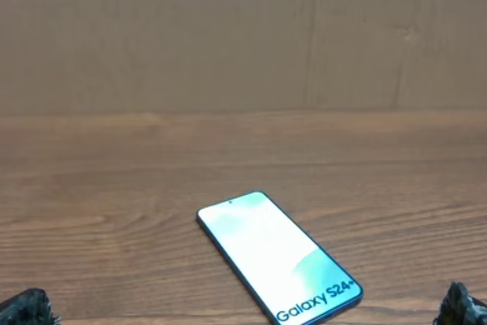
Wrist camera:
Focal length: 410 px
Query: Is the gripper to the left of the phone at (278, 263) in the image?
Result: yes
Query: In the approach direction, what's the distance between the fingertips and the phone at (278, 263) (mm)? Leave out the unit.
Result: 194
